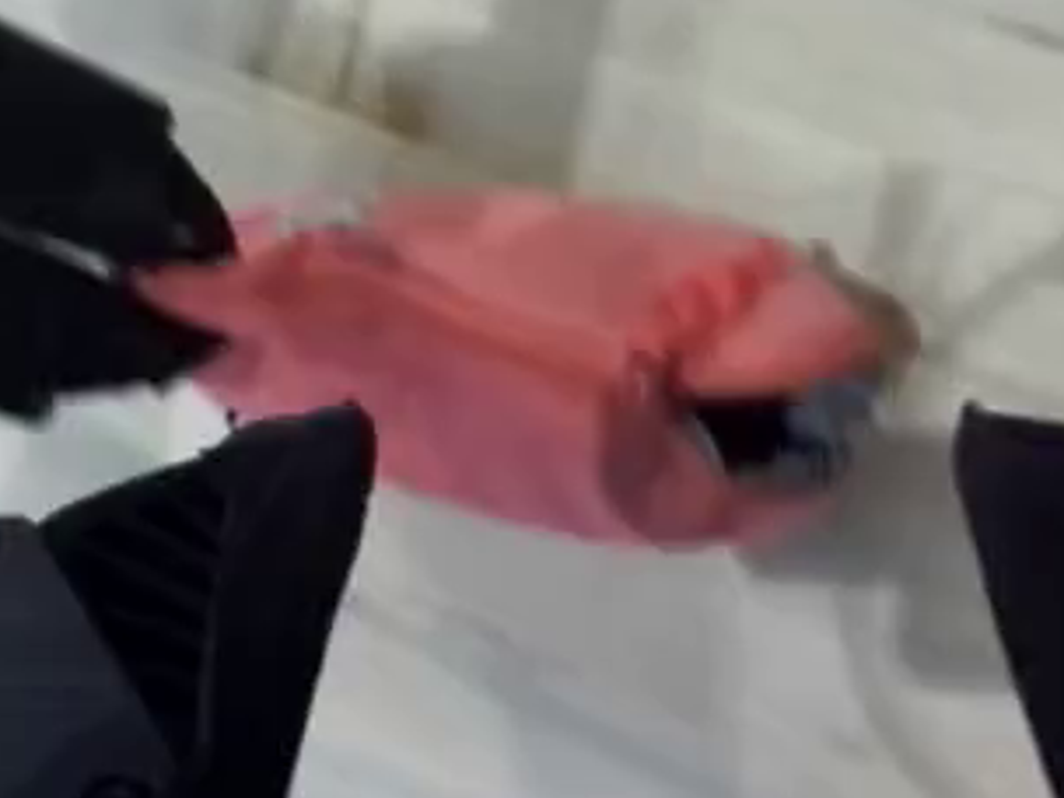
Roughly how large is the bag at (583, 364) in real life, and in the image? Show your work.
Physical size ≈ 18.6 cm
Opposite edges: (173, 270), (855, 427)
Size in the image = √((855 − 173)² + (427 − 270)²) = 700 px
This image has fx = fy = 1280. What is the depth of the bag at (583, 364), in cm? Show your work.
Distance from the camera = focal length × physical size / size in the image = 1280 × 18.6 / 700 = 34.0 cm
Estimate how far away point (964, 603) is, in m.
0.370
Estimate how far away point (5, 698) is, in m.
0.117
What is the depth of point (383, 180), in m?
0.423
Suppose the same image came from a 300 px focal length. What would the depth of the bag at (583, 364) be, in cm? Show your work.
Distance from the camera = focal length × physical size / size in the image = 300 × 18.6 / 700 = 8.0 cm
